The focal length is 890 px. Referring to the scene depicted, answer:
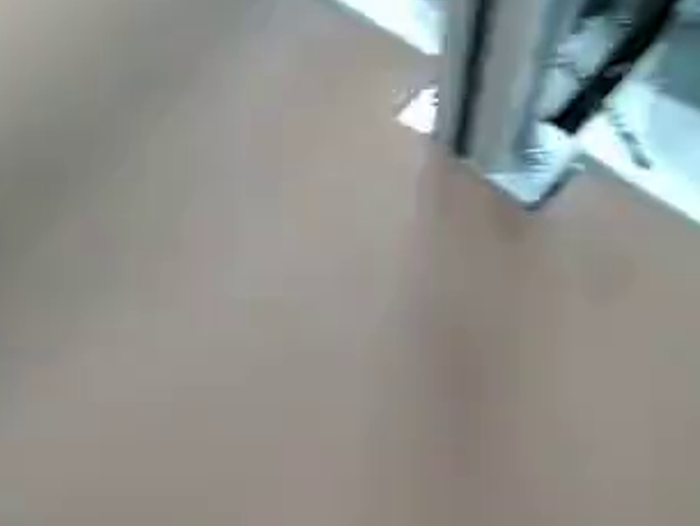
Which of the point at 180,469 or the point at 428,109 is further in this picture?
the point at 428,109

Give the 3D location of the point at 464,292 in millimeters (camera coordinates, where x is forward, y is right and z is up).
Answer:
(412, 50, -14)

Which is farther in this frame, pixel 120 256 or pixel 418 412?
pixel 120 256

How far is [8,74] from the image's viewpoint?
479 millimetres

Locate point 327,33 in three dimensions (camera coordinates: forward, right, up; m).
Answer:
(0.483, -0.014, 0.120)

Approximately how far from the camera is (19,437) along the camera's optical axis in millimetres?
384

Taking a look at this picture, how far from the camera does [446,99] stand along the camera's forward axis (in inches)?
16.09

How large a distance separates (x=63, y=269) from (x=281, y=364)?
12.0 cm

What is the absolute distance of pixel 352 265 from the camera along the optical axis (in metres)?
0.420

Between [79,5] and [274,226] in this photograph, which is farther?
[79,5]

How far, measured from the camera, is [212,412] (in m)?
0.388

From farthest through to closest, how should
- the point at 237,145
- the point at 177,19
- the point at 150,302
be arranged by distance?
the point at 177,19 > the point at 237,145 > the point at 150,302

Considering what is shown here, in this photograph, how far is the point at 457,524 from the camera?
36.6 cm

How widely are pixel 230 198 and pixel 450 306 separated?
119mm

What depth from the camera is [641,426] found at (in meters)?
0.384

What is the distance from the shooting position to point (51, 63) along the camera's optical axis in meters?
0.481

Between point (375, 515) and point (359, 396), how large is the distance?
52mm

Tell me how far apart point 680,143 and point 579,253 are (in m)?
0.076

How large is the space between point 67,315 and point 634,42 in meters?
0.307

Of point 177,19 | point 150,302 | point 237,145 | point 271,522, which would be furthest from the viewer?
point 177,19

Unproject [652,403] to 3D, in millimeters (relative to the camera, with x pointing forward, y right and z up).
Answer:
(388, 124, -59)

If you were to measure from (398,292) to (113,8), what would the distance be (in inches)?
9.28

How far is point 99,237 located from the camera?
0.430 m
